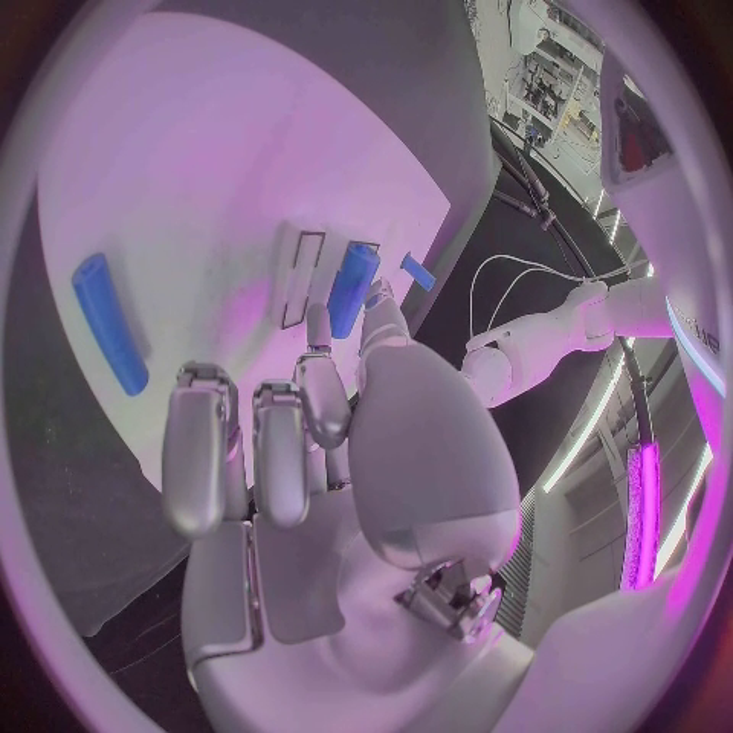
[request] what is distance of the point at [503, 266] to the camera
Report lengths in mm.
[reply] 548 mm.
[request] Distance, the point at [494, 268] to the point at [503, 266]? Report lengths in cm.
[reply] 3.2 cm.
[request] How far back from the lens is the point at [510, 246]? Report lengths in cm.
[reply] 51.9 cm.
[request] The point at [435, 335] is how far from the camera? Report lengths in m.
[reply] 0.710 m.
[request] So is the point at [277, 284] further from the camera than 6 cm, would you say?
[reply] Yes.
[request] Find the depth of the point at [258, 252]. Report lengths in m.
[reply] 0.095 m.
